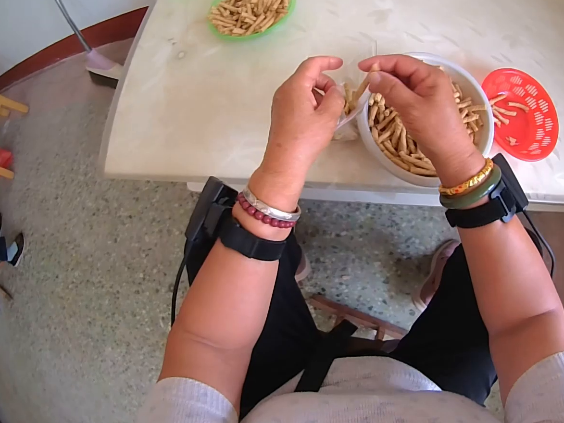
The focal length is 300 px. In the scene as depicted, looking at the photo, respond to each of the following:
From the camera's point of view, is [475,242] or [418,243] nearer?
[475,242]

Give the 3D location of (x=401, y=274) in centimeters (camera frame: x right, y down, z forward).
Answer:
(34.5, 19.3, 80.9)

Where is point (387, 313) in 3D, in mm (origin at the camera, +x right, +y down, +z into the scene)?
(306, 314, 815)

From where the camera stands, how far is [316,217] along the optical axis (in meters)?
0.860

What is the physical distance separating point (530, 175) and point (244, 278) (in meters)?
0.478

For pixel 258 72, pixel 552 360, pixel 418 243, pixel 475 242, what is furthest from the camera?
pixel 418 243

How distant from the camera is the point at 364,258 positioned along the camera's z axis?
0.840 metres

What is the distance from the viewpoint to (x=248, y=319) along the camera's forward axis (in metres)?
0.297

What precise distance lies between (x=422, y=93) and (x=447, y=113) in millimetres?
30

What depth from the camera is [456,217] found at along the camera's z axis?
267mm

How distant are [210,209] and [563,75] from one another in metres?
0.730

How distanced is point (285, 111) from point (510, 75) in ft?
1.366

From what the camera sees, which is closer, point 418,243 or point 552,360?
point 552,360

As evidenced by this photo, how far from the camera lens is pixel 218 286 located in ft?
0.908

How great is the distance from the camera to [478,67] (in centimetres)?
39.6

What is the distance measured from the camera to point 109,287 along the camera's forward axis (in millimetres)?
964

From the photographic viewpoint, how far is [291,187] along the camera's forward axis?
26.3cm

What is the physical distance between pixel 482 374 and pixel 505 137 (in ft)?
1.256

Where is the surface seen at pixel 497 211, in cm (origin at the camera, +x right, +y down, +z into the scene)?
(20.0, 0.3, 22.4)

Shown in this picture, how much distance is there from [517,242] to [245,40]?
52.6 centimetres

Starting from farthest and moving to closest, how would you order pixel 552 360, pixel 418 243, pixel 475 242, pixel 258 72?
pixel 418 243 > pixel 258 72 > pixel 475 242 > pixel 552 360

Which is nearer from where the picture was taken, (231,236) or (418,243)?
(231,236)

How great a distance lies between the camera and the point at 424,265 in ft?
2.587
